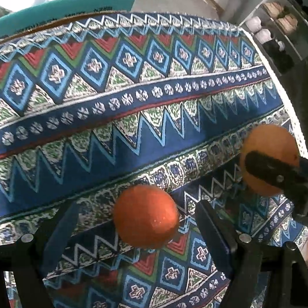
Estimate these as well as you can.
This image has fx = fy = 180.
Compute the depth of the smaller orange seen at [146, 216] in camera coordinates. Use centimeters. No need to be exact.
11 cm.
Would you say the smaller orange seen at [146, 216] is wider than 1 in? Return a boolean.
True
